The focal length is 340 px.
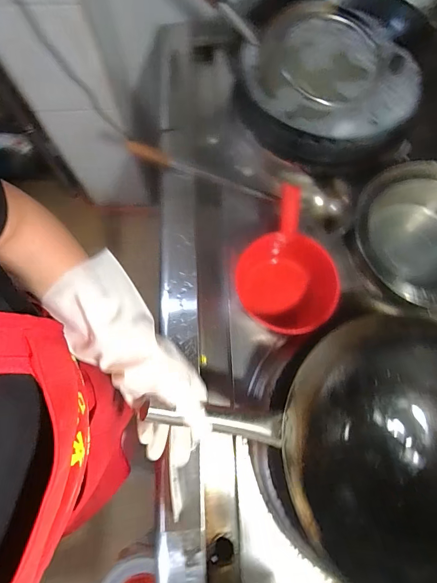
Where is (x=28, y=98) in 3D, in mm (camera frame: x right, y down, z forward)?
(-530, -543, 921)

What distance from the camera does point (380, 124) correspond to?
0.637 meters

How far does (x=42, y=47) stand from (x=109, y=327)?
2.576 ft

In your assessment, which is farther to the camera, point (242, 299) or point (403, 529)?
point (242, 299)

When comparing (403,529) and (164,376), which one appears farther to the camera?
(403,529)

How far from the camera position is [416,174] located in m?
0.699

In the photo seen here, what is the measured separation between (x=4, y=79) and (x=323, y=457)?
115.2 cm

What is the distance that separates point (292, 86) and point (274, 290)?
16.47 inches

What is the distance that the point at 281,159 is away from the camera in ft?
2.359

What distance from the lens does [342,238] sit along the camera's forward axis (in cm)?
66.5

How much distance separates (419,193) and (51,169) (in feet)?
4.357

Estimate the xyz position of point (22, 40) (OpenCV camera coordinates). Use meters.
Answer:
(-0.458, -0.586, 0.757)

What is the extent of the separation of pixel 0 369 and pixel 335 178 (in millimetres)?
715

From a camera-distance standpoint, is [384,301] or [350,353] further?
[384,301]

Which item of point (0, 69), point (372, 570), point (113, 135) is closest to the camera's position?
point (372, 570)

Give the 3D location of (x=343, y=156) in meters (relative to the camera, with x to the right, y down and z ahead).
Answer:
(0.259, -0.281, 0.688)

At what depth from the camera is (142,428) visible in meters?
0.409

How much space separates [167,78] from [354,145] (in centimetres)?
60.9

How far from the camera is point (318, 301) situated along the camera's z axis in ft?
1.945

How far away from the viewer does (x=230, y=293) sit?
2.343 feet

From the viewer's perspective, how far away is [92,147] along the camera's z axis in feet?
3.662

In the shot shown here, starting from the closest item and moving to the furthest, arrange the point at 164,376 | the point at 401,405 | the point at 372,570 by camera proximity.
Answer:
the point at 164,376 → the point at 372,570 → the point at 401,405

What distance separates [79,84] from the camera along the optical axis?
0.861 meters
